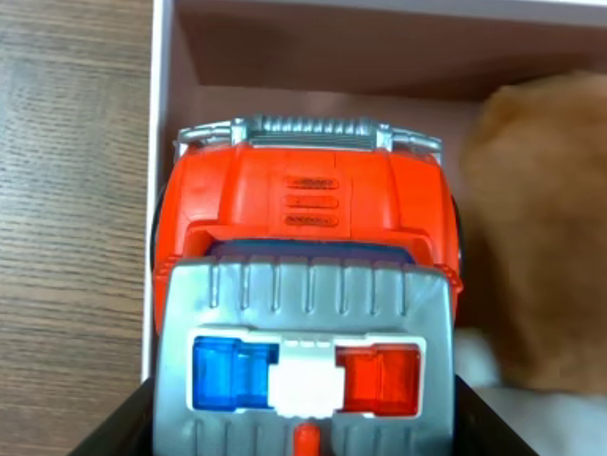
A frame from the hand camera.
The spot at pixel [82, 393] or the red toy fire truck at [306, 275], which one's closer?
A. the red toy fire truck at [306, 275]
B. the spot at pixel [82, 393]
A.
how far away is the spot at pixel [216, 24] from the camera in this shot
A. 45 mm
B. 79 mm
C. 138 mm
C.
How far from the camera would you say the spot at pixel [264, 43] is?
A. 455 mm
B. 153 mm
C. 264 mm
B.
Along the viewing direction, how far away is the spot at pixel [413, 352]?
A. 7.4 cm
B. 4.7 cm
A.
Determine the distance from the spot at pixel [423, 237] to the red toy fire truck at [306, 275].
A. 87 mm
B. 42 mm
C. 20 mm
C.
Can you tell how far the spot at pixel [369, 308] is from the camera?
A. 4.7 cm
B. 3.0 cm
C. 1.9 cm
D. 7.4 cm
D.
